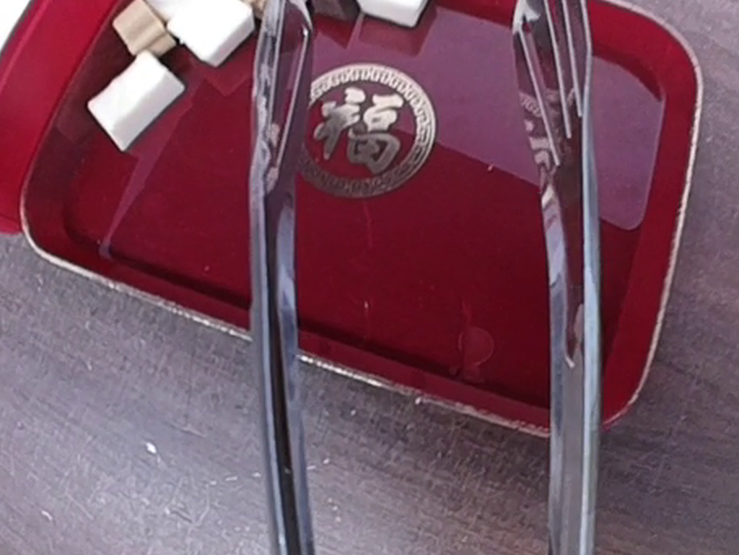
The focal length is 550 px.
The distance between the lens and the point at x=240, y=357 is 191 millimetres.
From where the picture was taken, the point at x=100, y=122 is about 210 millimetres away.
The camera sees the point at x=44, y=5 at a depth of 167 millimetres.
